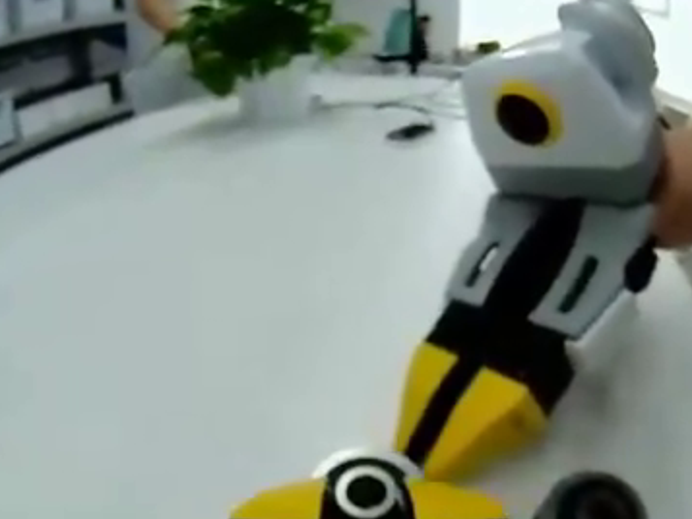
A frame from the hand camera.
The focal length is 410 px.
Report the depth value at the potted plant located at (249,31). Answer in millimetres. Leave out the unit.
614

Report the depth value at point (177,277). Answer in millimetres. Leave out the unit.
265

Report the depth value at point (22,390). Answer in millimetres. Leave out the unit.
169

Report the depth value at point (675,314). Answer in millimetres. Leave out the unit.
211

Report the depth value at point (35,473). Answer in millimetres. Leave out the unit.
126

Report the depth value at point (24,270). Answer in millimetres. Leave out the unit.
288

